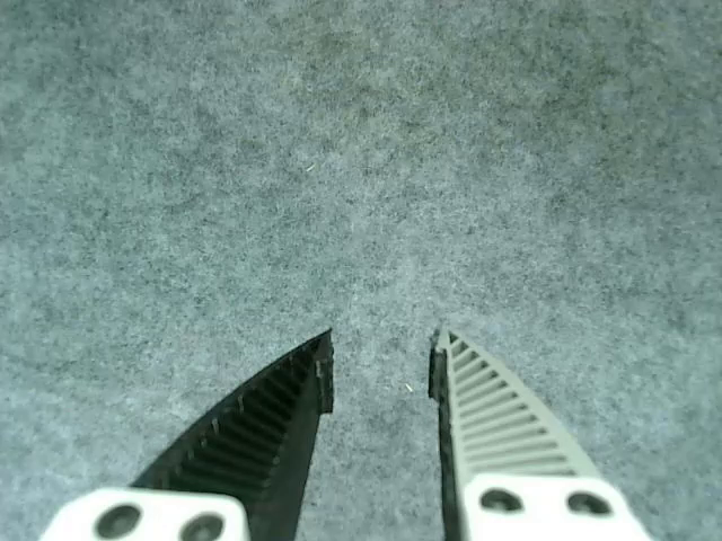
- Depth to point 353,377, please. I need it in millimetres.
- 151mm
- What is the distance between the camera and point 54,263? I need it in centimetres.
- 15.1cm
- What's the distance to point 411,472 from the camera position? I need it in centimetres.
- 15.0cm
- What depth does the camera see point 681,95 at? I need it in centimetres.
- 16.0cm
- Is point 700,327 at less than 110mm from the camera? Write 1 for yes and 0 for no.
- 0
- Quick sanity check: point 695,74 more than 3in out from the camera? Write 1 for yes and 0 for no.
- 1
